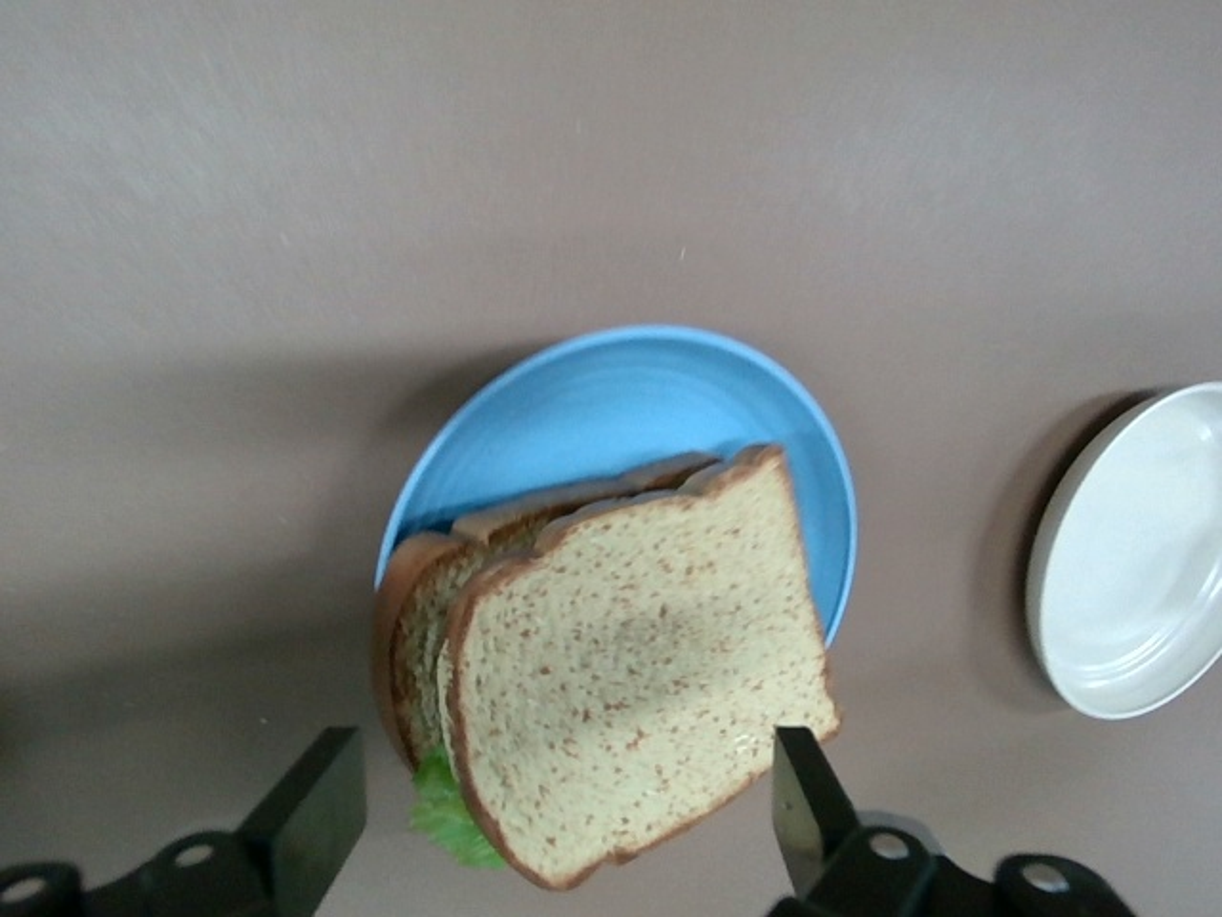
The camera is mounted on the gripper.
With respect to the picture, does the bread slice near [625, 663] head down or up to reach the blue plate near [604, 402]?
Answer: Up.
Looking at the gripper camera image, is the bread slice narrower than 80mm?
Answer: No.
As seen in the frame, should the blue plate near [604, 402] be carried up or down to reach the lettuce?
Answer: Down.
